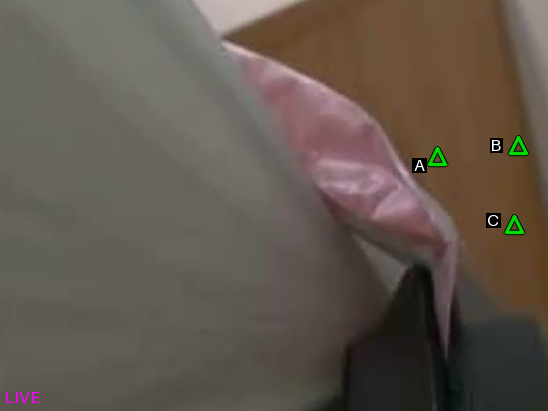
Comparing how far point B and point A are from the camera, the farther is point B.
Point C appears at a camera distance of 55.9 centimetres.
